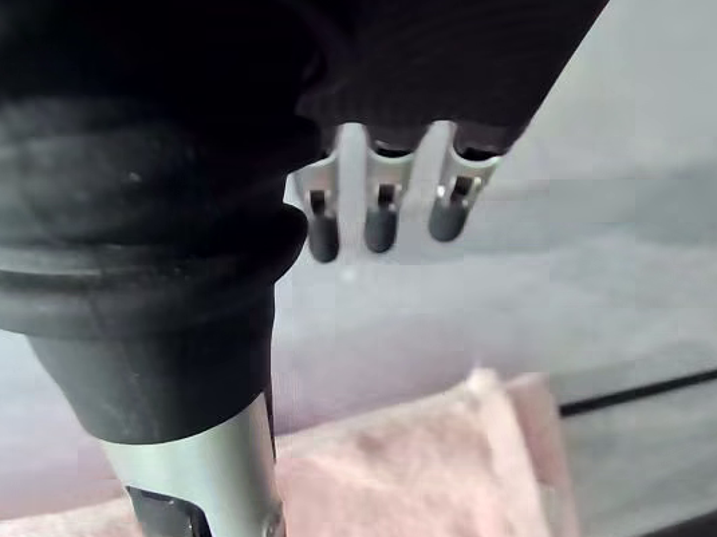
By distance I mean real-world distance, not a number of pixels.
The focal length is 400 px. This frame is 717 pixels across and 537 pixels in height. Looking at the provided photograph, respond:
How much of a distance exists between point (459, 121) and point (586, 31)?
0.088ft

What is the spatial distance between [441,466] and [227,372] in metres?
0.210

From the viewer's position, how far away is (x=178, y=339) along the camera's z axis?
0.188ft

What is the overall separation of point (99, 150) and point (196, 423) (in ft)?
0.142

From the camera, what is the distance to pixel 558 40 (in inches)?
2.81

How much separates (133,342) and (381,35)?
0.057 meters

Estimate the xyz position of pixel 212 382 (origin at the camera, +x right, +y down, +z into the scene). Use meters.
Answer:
(-0.023, 0.018, 0.063)

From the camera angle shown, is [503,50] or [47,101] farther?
[503,50]

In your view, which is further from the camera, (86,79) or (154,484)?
(154,484)

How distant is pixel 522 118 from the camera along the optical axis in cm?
9.2

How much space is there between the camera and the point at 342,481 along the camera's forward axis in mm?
224

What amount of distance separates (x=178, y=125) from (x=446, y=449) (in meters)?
0.234

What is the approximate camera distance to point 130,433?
63 millimetres

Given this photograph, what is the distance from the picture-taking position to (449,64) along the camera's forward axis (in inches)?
2.85

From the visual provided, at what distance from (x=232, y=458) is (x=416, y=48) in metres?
0.077

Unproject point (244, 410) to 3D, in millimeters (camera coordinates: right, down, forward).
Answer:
(-20, 25, 71)

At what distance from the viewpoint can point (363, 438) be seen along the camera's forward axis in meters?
0.227

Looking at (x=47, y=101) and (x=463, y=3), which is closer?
(x=47, y=101)

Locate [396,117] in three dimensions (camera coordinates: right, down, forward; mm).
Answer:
(8, -31, 86)

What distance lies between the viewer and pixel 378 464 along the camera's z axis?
229 mm

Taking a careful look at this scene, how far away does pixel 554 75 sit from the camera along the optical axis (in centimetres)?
8.3
